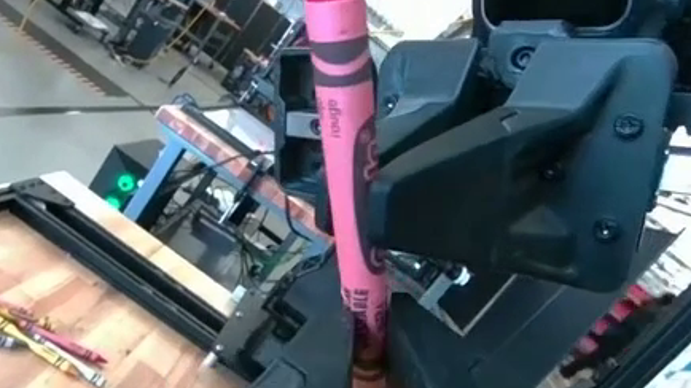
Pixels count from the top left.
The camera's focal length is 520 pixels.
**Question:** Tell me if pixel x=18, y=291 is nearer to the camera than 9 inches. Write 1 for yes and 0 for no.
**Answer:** 0

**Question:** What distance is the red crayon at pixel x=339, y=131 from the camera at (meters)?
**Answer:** 0.08 meters

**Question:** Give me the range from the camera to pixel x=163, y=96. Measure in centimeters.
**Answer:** 517 centimeters

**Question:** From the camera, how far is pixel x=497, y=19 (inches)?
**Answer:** 7 inches

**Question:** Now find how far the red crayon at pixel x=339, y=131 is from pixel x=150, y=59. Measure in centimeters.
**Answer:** 606 centimeters

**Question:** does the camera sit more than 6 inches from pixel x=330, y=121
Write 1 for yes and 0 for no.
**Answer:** 0

